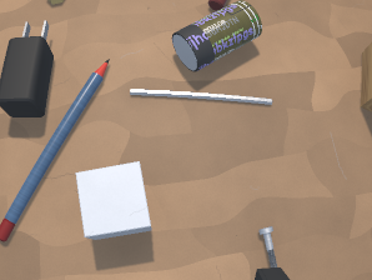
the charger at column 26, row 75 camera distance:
17 centimetres.
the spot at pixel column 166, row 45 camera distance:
21 centimetres.
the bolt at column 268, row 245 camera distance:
17 centimetres.
